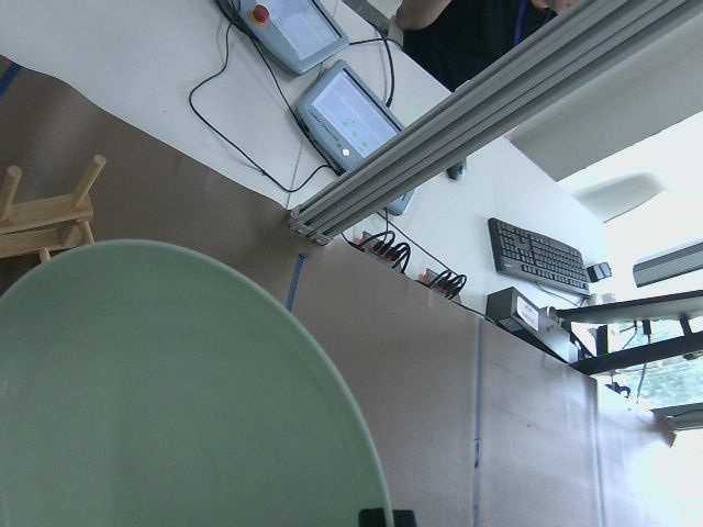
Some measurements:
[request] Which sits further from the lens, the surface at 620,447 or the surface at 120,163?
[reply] The surface at 620,447.
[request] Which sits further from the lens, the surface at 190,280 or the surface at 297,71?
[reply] The surface at 297,71.
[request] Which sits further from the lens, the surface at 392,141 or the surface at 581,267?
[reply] The surface at 581,267.
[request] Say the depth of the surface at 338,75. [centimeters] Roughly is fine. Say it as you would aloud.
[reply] Ninety-seven centimetres.
